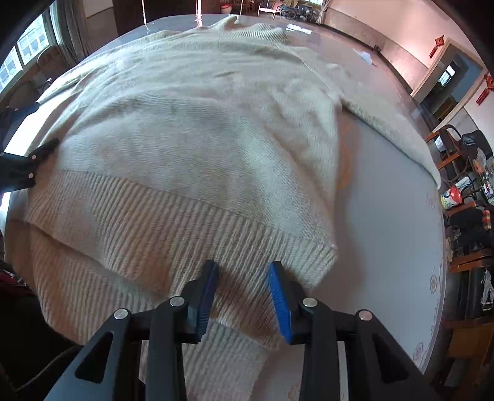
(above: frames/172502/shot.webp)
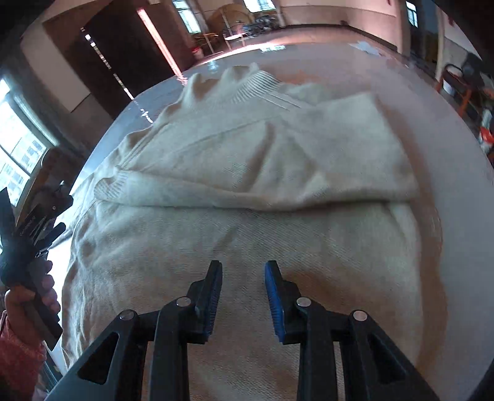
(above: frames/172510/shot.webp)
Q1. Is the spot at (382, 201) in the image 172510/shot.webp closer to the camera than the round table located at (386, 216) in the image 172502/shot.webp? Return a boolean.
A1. True

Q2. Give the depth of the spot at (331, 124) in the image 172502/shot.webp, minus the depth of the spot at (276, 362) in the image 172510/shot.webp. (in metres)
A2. 0.061 metres

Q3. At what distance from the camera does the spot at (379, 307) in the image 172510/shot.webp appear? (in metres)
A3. 0.093 metres

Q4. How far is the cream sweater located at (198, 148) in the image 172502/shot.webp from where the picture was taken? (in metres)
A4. 0.133 metres

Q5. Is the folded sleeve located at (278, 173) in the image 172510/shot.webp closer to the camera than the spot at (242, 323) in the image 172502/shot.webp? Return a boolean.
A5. False

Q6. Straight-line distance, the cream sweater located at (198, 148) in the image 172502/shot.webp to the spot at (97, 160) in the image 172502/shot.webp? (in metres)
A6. 0.093 metres

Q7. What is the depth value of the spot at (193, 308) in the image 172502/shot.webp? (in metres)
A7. 0.069 metres

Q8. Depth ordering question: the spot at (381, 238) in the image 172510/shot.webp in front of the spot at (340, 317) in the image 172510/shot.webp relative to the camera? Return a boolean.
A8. False

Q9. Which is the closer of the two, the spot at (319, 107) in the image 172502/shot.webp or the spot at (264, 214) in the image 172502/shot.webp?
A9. The spot at (264, 214) in the image 172502/shot.webp

